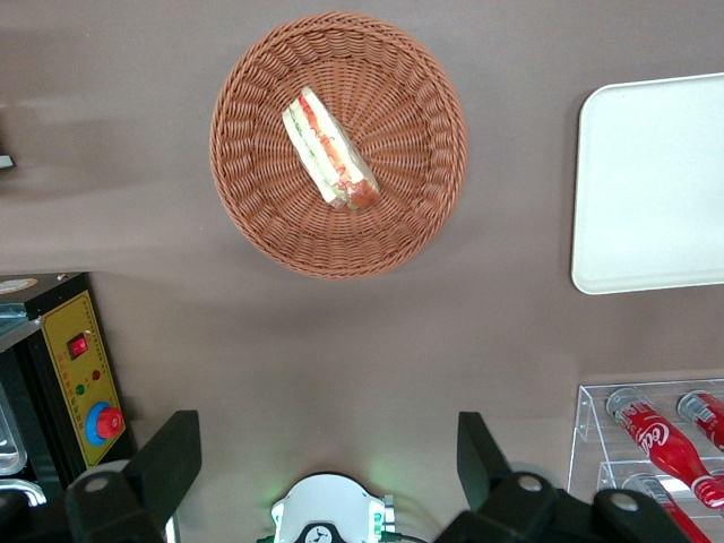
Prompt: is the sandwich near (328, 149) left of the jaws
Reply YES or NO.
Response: YES

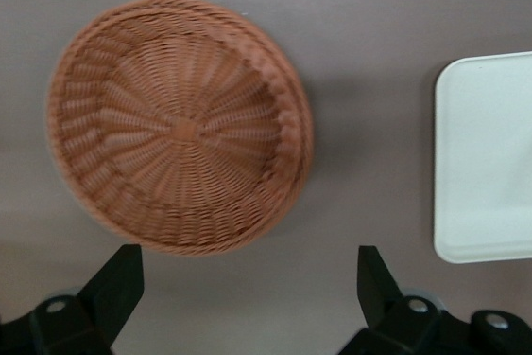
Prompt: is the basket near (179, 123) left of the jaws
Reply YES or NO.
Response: YES

